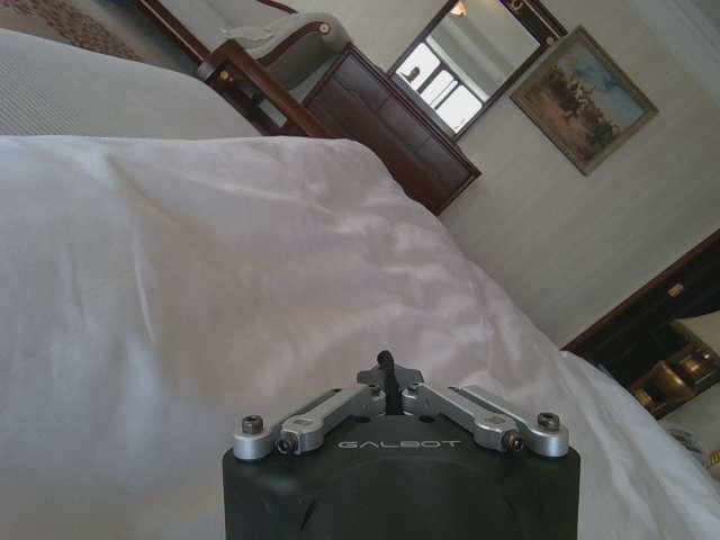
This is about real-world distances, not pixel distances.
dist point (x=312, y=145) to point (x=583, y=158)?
117.6 inches

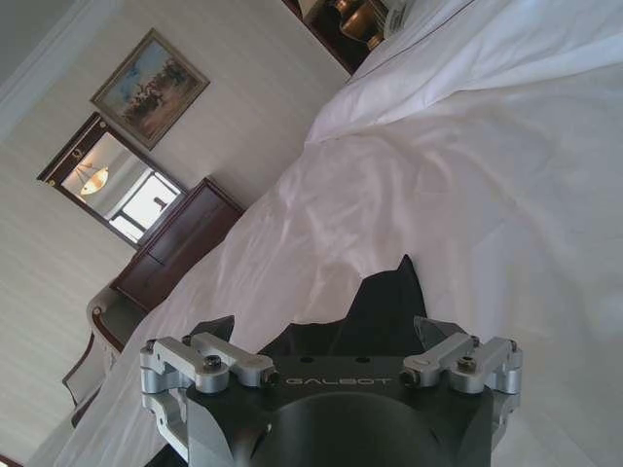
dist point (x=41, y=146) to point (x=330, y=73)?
101.0 inches

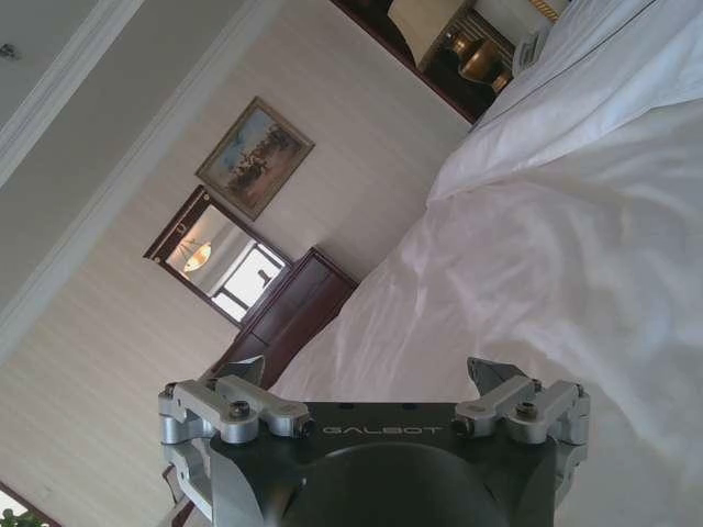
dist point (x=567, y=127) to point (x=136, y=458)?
161.2 inches

